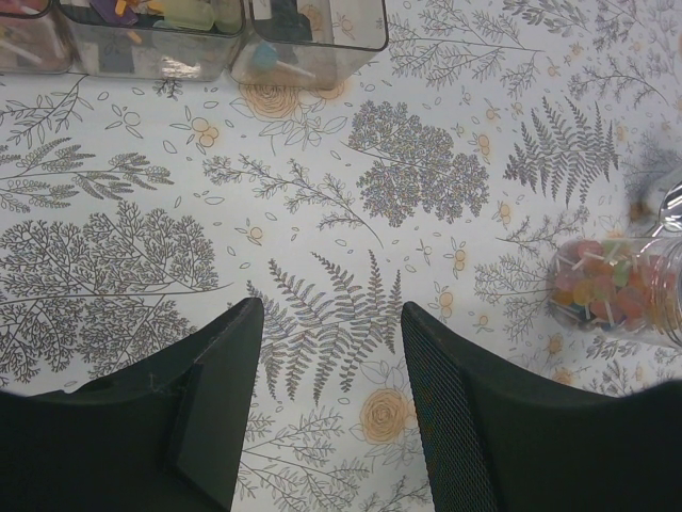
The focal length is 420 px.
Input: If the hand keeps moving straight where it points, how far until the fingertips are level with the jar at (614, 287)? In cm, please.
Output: It's 11.6 centimeters.
